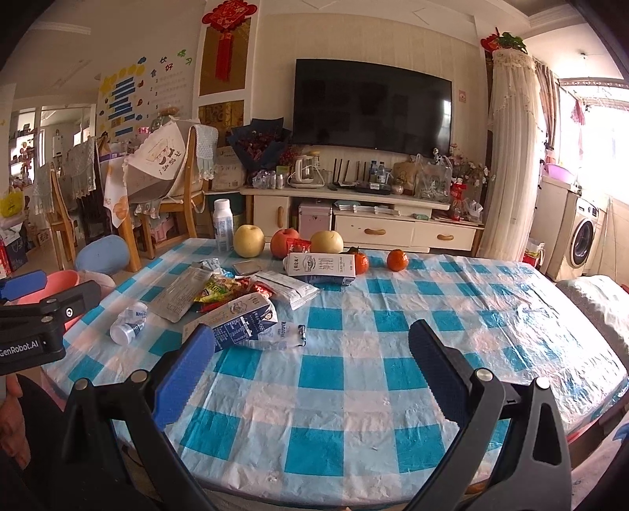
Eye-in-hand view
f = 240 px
Operator: what depth is the flattened carton near <236, 320> at
Robot: approx. 29.2 centimetres
Operator: the depth at the point at <284, 62>?
Robot: approx. 139.8 centimetres
Operator: How much more distant from the viewpoint is the point at <143, 108> than the point at <301, 267>?
Robot: approx. 109.3 centimetres
Operator: Tell which is farther away: the point at <303, 292> or the point at <488, 133>.
Robot: the point at <488, 133>
Operator: Roughly how far is the flattened carton near <236, 320> from the point at <284, 62> in the actual scene?
Robot: approx. 192.8 centimetres
Operator: Distance from camera: which is greater, the point at <263, 349> or the point at <419, 310>?
Robot: the point at <419, 310>
